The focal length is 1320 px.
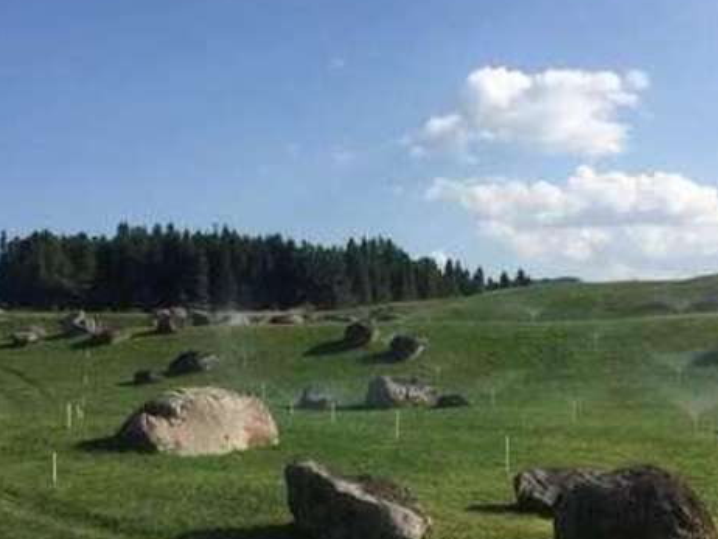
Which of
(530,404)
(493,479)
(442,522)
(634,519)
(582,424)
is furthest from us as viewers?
(530,404)

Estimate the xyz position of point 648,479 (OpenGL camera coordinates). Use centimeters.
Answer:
(556, -403, -2537)

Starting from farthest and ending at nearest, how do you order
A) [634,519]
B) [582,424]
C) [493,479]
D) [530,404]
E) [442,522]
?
[530,404], [582,424], [493,479], [442,522], [634,519]

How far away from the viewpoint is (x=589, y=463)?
138ft

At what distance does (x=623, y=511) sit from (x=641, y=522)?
0.39 m

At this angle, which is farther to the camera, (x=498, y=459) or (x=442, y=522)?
(x=498, y=459)

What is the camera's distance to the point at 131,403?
7340 cm

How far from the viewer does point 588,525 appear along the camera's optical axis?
83.1ft

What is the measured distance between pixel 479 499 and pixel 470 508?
1.62 m

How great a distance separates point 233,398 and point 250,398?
1523 millimetres

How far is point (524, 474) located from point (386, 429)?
20.7 meters

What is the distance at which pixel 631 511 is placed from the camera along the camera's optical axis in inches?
977

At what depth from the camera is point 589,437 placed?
160 ft

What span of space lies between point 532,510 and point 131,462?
1468 centimetres

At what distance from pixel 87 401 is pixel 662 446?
133ft

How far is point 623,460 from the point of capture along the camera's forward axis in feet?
141

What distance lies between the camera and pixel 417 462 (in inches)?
1630

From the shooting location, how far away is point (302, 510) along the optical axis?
2818 cm

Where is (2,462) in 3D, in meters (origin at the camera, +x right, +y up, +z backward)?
(-11.25, -6.08, -41.90)

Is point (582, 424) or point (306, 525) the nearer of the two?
point (306, 525)

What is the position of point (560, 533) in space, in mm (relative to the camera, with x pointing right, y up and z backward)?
(3969, -5211, -26088)

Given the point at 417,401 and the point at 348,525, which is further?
the point at 417,401

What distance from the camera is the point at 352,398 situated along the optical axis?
7754 cm
